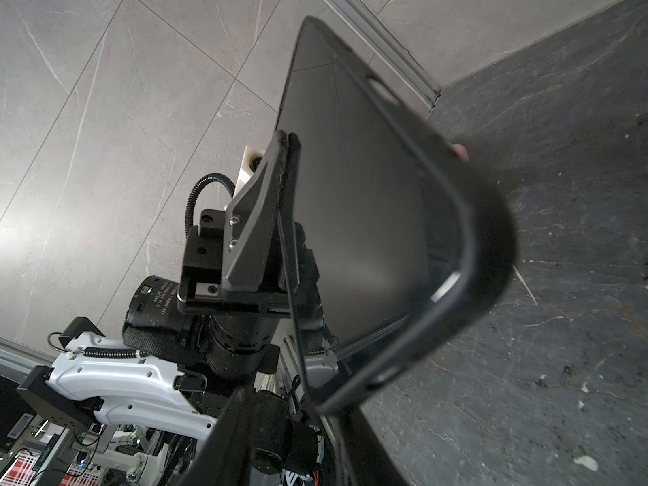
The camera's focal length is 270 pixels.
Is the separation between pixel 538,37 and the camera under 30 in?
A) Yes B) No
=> A
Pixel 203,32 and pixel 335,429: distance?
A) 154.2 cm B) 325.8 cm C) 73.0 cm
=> C
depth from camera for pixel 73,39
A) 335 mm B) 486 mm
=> B
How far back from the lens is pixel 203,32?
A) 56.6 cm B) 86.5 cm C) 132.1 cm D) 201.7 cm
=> A
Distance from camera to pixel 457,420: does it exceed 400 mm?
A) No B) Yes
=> A
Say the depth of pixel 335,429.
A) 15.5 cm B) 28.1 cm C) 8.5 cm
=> C
